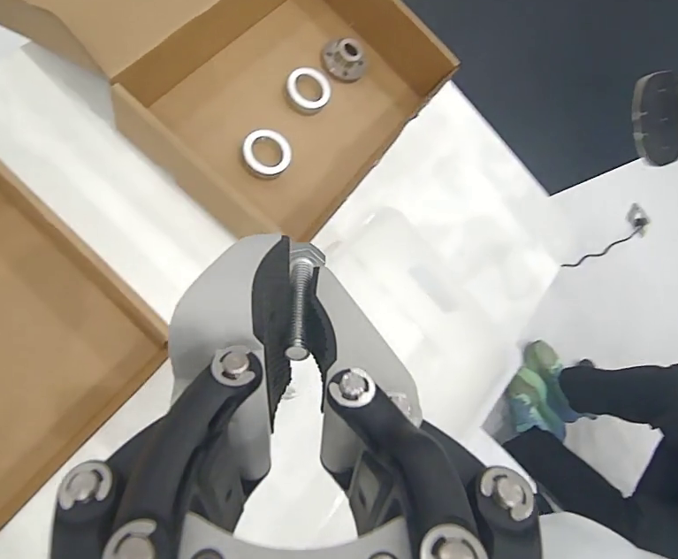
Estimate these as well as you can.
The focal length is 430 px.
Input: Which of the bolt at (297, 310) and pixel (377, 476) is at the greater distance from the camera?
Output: Out of the bolt at (297, 310) and pixel (377, 476), the one further from the camera is the bolt at (297, 310).
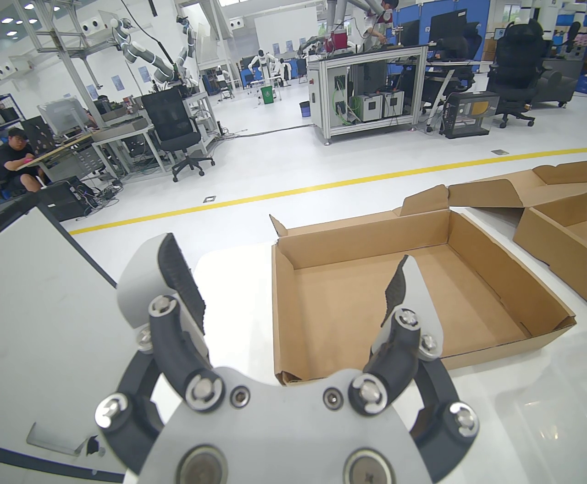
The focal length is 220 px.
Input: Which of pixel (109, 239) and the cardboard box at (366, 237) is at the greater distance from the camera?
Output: Out of pixel (109, 239) and the cardboard box at (366, 237), the one further from the camera is pixel (109, 239).
